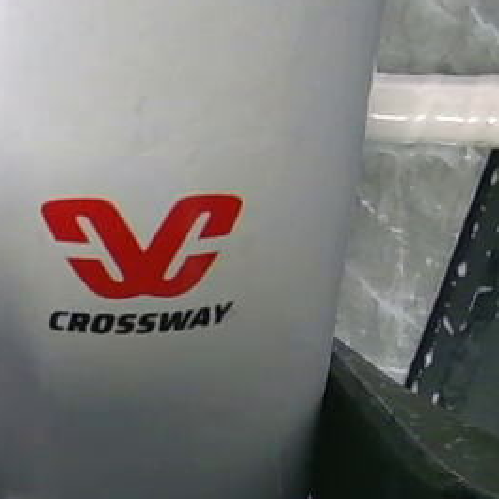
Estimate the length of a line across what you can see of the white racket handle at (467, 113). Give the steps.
Actual size ≈ 2.5 cm
Opposite edges: (467, 78), (467, 145)
Size in the image = 145 − 78 = 67 px
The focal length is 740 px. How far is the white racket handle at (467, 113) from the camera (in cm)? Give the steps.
Distance from the camera = focal length × actual size ÷ size in the image = 740 × 2.5 ÷ 67 = 27.6 cm
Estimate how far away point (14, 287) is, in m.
0.084
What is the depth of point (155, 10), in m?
0.069
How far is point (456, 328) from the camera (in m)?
0.293
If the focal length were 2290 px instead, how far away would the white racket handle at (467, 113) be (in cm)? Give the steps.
Distance from the camera = focal length × actual size ÷ size in the image = 2290 × 2.5 ÷ 67 = 85.4 cm
